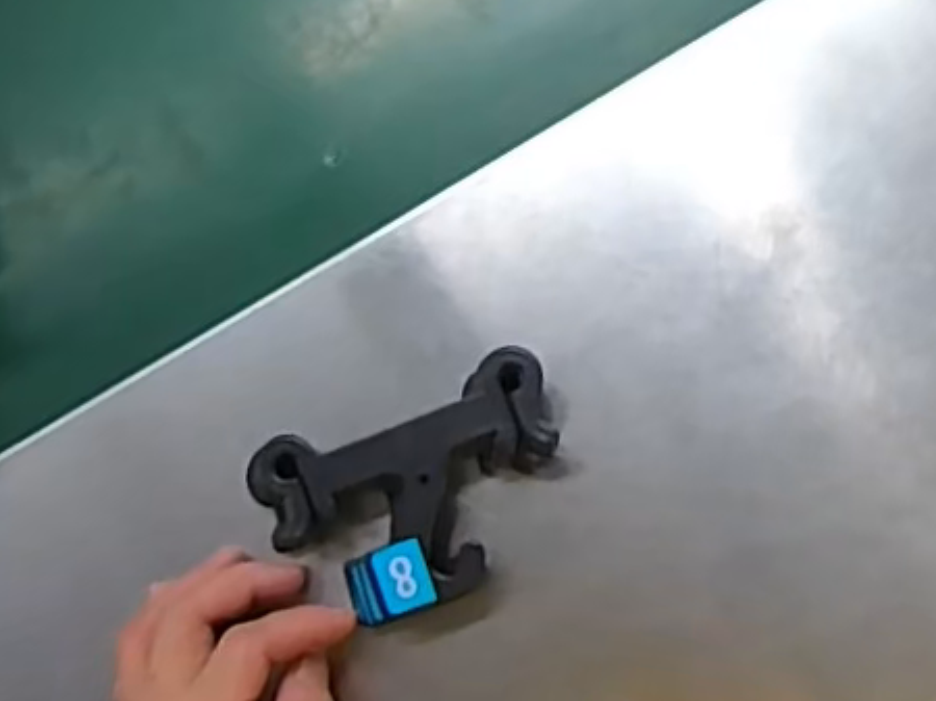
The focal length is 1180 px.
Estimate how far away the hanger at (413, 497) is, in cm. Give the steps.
Edge pixels: (273, 547), (559, 432)
Physical span: about 10.8 cm
Apparent span = sqrt((559 - 273)^2 + (547 - 432)^2) = 308 px
Depth = focal length * physical span / apparent span = 1180 * 10.8 / 308 = 41.4 cm
